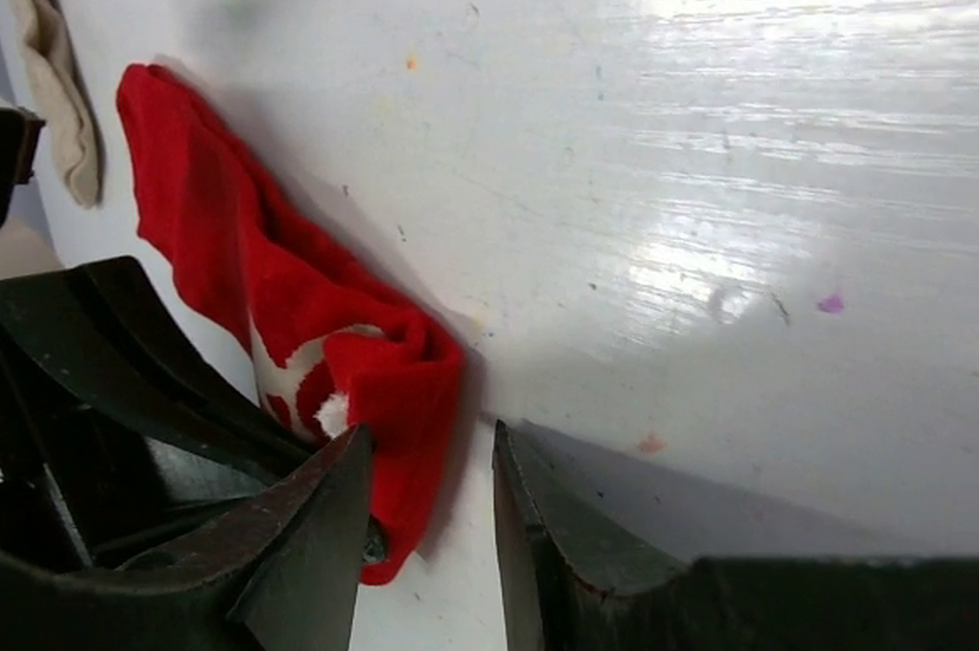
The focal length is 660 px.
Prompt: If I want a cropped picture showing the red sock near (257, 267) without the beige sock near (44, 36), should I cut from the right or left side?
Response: left

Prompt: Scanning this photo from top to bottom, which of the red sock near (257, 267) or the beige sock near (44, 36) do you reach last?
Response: the red sock

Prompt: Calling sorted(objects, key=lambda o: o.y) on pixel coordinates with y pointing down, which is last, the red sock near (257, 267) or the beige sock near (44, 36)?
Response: the red sock

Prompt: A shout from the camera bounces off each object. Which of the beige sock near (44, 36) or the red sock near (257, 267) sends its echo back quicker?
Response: the red sock

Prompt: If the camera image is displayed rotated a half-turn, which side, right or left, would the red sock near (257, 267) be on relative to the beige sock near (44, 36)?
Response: left

